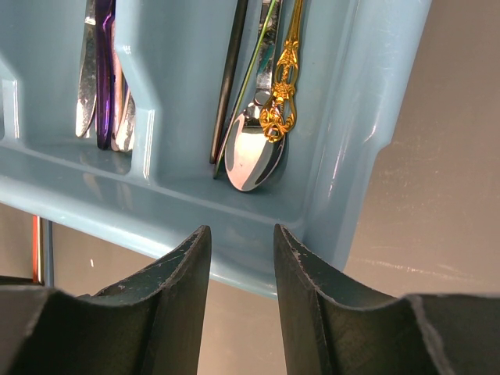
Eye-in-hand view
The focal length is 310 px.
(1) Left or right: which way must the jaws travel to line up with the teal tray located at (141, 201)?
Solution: left
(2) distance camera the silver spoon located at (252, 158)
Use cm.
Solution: 21.1
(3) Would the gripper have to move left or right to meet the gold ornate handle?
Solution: right
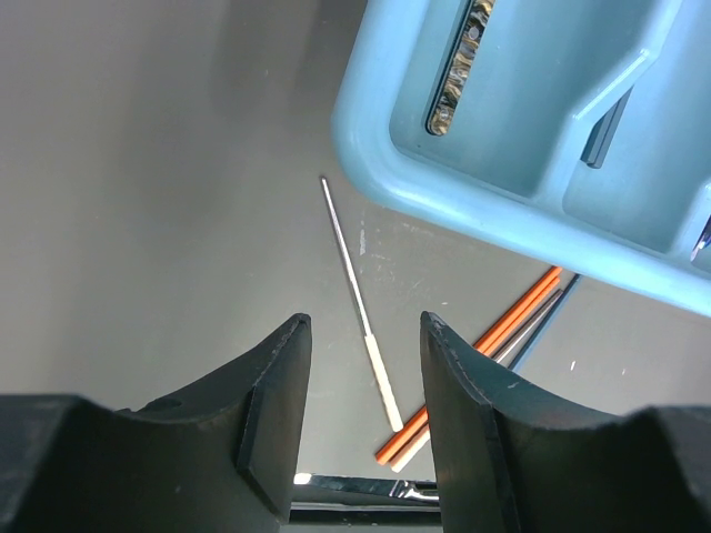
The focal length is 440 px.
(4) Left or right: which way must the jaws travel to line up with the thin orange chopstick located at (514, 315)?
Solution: right
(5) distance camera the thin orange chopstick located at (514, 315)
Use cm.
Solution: 31.5
